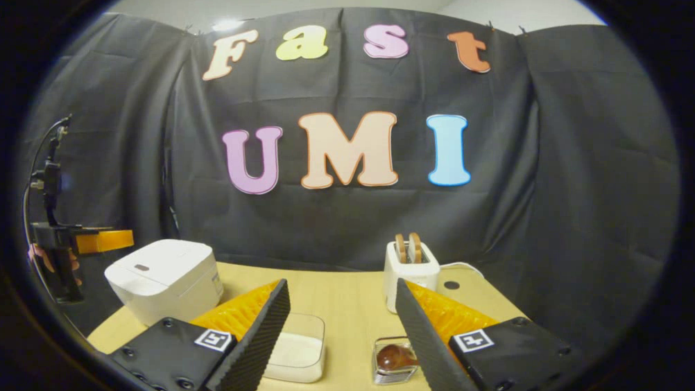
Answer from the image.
Comparing how far the spot at pixel column 168, row 249 and the spot at pixel column 287, row 220 are from the camera, the nearer is the spot at pixel column 168, row 249.
Along the camera's viewing axis, the spot at pixel column 343, row 191 is 788 mm out.
The spot at pixel column 287, row 220 and the desk seen at column 349, row 299 are 416 mm apart.
